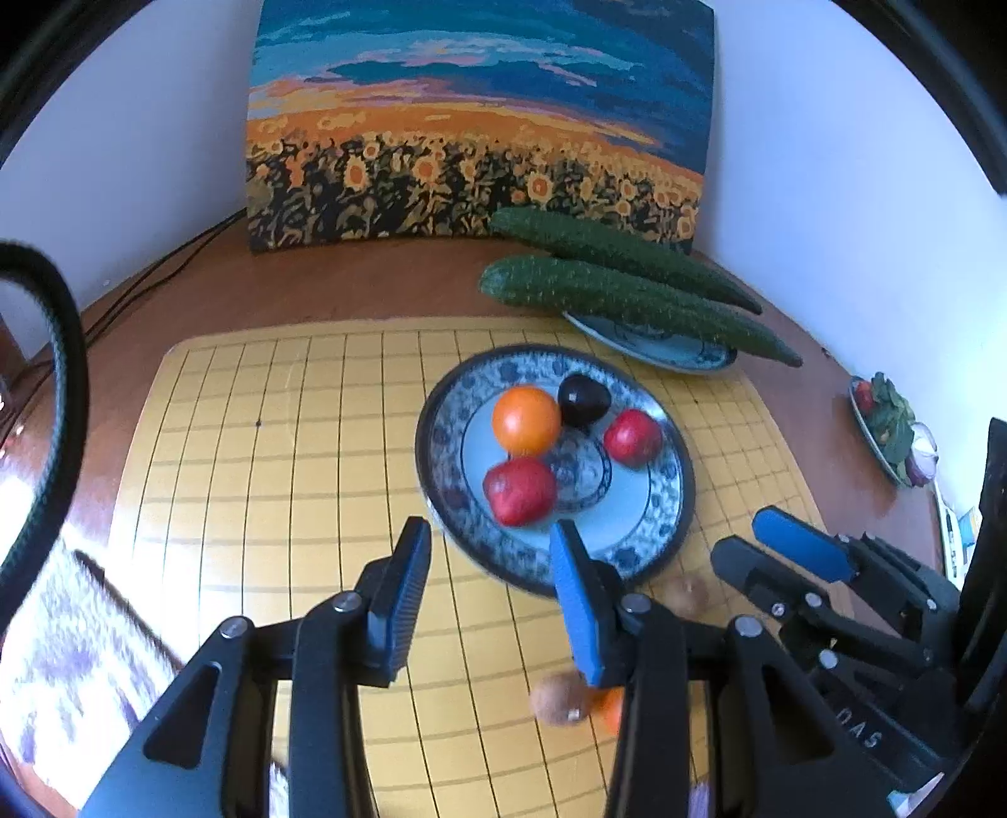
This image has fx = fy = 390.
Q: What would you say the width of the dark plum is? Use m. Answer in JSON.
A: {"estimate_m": 0.029}
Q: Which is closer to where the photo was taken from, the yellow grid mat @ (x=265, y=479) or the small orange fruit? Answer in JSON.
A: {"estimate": "small orange fruit"}
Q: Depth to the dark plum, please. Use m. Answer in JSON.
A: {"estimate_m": 0.199}
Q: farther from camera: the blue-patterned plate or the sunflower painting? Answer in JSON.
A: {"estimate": "sunflower painting"}
